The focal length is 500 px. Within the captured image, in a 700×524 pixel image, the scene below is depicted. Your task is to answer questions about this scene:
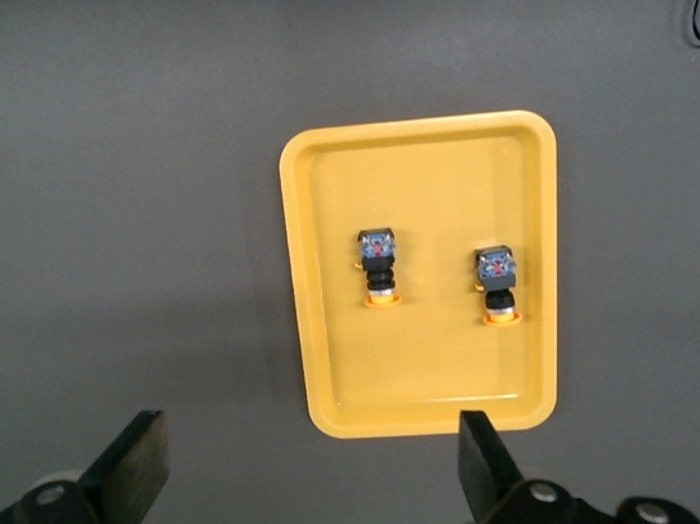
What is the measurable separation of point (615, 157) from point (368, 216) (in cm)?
25.5

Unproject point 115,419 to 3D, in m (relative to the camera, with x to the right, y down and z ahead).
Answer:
(-0.285, 0.191, 0.598)

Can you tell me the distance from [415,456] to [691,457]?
31.2 cm

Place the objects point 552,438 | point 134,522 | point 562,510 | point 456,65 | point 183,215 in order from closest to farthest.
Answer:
point 562,510 < point 134,522 < point 456,65 < point 183,215 < point 552,438

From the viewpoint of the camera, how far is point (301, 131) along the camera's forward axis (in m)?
0.509

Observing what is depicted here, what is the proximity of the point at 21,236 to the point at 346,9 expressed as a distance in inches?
17.01

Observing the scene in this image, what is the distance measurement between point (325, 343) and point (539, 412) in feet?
0.794

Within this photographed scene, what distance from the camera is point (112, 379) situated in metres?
0.585

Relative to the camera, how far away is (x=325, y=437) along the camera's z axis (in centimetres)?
59.2

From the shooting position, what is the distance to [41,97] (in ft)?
1.675

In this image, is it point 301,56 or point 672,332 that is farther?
point 672,332

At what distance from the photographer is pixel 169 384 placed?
1.915 ft

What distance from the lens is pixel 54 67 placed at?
50.3cm

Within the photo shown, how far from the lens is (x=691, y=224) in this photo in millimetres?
516

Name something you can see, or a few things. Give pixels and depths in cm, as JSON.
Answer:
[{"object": "tray", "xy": [437, 380], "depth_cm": 56.7}]

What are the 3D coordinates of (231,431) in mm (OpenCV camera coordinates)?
(-142, 204, 596)

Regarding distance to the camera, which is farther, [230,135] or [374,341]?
[374,341]

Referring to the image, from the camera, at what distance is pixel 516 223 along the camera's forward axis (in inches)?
20.53
